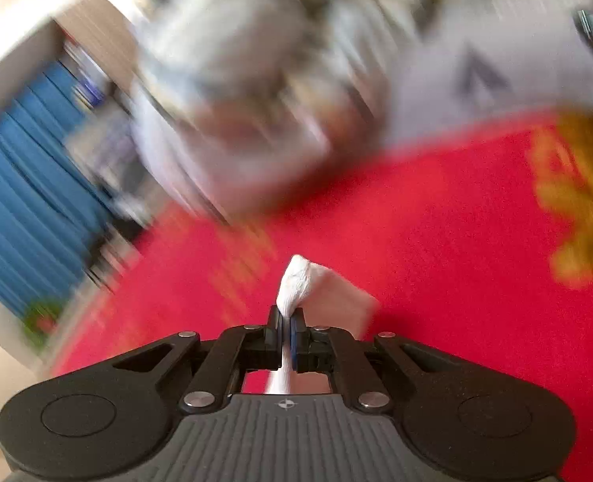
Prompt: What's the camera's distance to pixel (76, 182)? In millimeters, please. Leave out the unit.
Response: 1890

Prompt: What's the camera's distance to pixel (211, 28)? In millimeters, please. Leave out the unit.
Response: 283

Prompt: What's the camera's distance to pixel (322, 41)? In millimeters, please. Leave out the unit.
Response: 329

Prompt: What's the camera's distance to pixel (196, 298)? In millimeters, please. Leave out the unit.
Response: 495

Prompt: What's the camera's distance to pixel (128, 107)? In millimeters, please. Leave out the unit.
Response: 1735

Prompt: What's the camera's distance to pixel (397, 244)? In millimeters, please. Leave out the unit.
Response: 261

